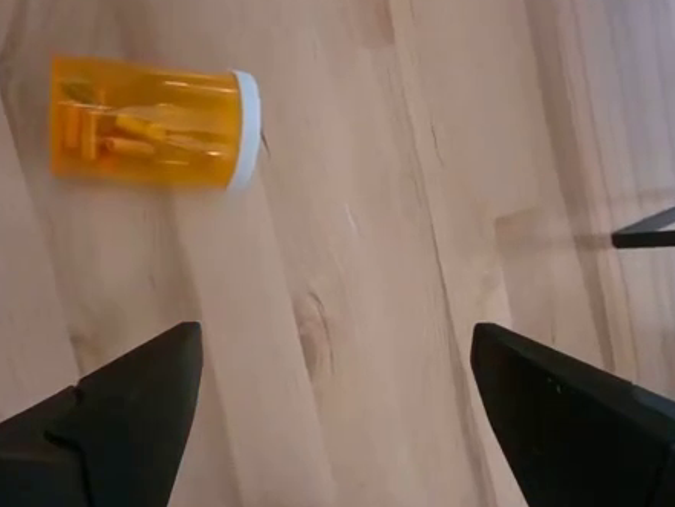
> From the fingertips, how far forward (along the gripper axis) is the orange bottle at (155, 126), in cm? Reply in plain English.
The approach depth from the fingertips to the orange bottle at (155, 126) is about 8.2 centimeters.
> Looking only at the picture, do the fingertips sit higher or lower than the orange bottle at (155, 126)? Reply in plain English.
The fingertips are lower in the picture.
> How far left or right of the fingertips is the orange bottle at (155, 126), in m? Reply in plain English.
The lateral move that lines the hand up with the orange bottle at (155, 126) is 0.060 meters to the left.
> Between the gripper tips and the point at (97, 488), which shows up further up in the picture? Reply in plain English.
The gripper tips are further up in the picture.
